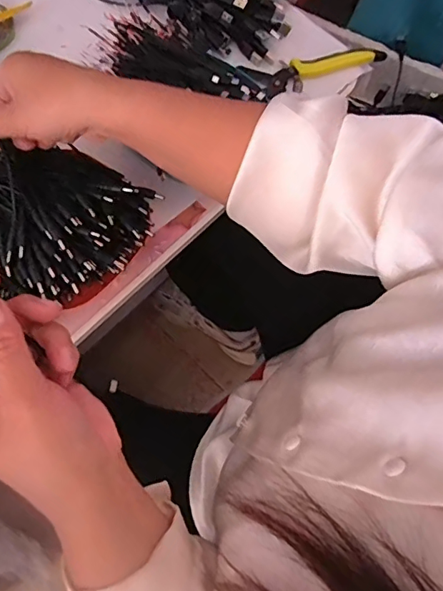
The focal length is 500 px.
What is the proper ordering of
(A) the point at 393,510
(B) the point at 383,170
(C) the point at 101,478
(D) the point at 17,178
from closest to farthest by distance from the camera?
(A) the point at 393,510, (C) the point at 101,478, (B) the point at 383,170, (D) the point at 17,178

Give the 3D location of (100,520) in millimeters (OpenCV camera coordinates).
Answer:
(-63, 116, 265)

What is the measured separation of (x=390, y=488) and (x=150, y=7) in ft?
1.716

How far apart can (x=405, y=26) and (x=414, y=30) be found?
0.63 inches

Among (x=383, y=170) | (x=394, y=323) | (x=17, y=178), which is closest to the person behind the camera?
(x=394, y=323)

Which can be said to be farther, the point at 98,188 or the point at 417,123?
the point at 98,188

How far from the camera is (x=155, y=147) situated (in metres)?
0.347

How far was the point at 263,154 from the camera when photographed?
0.334 meters

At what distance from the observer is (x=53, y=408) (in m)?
0.256

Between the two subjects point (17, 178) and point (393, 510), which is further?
point (17, 178)

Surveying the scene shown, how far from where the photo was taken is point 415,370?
0.267 m

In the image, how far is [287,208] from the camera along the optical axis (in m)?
0.352

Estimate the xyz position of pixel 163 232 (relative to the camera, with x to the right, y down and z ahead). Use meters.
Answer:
(-0.055, -0.060, 0.466)

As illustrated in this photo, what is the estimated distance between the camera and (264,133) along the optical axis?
328 mm

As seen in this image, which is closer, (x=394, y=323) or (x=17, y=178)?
(x=394, y=323)

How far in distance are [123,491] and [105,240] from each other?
0.649 feet

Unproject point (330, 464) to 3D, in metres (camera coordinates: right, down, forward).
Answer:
(0.057, 0.089, 0.278)

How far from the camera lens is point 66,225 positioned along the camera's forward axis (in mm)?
382

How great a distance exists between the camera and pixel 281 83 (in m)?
0.517

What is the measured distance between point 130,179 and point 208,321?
0.469 metres

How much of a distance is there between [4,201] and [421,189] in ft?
1.008

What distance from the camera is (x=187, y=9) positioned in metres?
0.517
